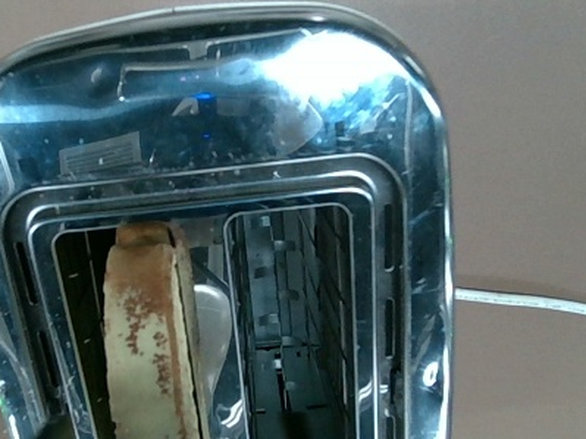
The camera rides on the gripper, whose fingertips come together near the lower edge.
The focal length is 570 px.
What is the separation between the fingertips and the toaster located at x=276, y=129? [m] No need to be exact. 0.09 meters.
